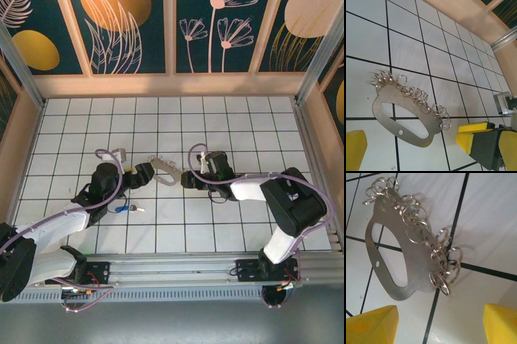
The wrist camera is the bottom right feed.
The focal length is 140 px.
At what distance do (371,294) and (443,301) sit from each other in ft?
0.327

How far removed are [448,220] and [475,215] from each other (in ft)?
0.080

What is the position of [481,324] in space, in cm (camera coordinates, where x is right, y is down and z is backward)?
(3.4, 4.5, -9.5)

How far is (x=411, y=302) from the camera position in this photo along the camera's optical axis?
133 mm

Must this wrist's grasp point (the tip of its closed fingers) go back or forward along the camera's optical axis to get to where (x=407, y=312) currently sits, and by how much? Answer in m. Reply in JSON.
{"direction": "forward", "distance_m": 0.042}

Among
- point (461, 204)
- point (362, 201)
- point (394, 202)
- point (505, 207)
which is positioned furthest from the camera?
point (362, 201)

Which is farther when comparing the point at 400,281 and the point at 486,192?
the point at 400,281

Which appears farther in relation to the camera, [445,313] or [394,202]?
[394,202]

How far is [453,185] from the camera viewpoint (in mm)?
127

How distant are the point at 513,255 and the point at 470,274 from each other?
3.2cm

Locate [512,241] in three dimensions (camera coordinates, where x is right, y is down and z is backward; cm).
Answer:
(5.4, -1.1, -9.2)

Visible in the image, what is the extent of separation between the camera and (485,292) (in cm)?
9.7

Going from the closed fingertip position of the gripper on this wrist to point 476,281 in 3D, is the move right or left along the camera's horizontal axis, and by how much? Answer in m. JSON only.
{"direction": "right", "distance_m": 0.027}

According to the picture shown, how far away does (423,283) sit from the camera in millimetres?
128

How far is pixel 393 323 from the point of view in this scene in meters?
0.086

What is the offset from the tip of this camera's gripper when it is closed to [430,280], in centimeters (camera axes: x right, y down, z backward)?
(-0.6, -1.6, -3.0)

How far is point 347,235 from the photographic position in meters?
0.231

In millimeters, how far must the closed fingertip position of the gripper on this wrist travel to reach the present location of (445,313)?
22

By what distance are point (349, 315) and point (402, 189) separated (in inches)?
7.02

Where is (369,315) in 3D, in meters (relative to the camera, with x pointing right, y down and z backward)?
(-0.033, 0.031, -0.076)

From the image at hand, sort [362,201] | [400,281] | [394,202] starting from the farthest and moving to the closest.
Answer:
[362,201], [394,202], [400,281]

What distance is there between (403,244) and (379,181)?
11.6 centimetres

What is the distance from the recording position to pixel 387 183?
0.188 meters

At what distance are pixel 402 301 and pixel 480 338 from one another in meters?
0.079

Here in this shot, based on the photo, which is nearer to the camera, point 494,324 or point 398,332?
point 494,324

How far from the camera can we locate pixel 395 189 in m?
0.174

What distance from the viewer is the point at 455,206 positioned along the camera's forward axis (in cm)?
12.2
